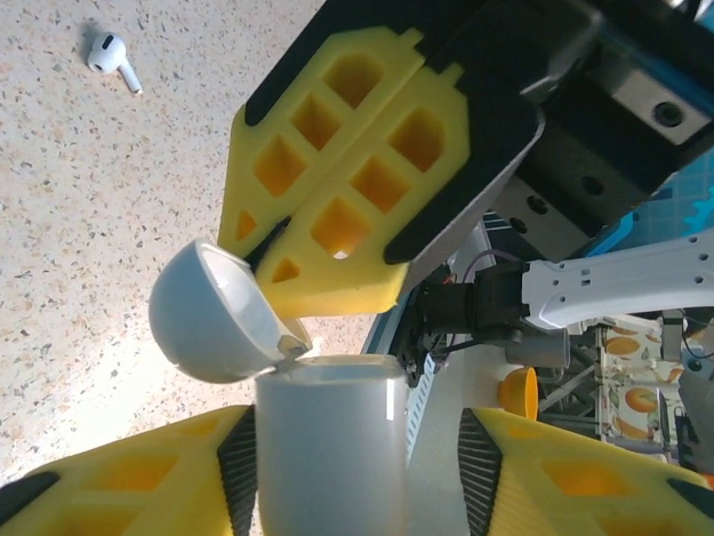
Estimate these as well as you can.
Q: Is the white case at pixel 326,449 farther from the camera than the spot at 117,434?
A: No
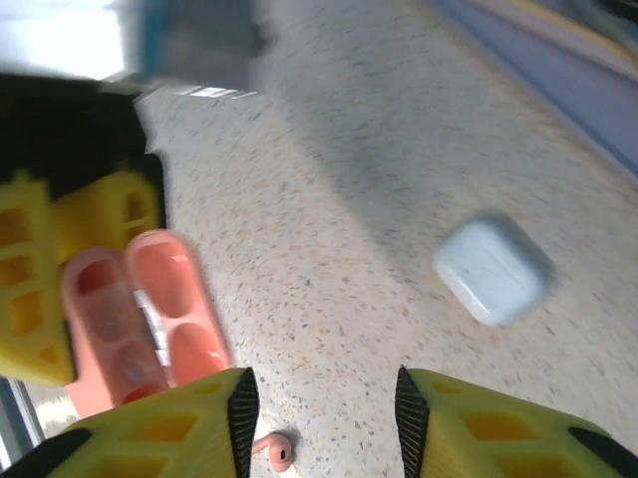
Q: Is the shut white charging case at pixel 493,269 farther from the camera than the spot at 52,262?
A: Yes
